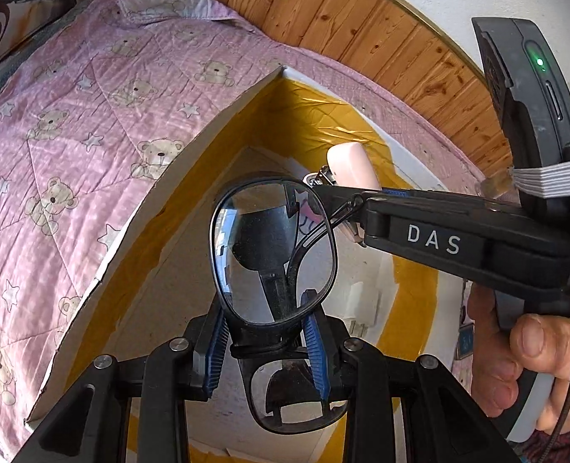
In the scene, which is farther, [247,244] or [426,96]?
[426,96]

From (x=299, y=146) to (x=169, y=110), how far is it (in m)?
0.169

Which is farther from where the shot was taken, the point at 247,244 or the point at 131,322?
the point at 131,322

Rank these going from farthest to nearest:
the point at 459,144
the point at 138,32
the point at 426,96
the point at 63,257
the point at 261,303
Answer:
the point at 459,144
the point at 426,96
the point at 138,32
the point at 63,257
the point at 261,303

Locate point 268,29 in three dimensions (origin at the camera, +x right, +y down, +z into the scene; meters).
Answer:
(-0.027, -0.435, 0.426)

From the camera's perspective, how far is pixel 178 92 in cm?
28.8

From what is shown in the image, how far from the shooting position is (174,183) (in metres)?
0.139

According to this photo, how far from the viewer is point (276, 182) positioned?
104mm

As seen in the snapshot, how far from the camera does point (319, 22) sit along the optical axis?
0.396 metres

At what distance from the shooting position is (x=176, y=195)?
156 mm

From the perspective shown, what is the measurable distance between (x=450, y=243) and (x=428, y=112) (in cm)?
62.7

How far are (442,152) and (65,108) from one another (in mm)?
764

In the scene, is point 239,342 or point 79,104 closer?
point 239,342

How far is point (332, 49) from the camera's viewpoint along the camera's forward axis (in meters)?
0.446

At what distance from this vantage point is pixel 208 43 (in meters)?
0.347

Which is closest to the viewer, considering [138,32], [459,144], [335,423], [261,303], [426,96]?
[261,303]

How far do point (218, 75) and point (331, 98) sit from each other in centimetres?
21.9

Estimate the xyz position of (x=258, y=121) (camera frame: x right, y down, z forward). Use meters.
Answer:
(-0.026, -0.112, 0.244)

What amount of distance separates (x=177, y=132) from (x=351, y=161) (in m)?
0.216

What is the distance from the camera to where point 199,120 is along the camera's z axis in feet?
0.926

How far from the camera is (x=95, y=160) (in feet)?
0.691

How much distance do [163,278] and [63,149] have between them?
194 mm

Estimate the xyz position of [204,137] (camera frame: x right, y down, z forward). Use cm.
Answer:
(-4.8, -5.7, 14.3)
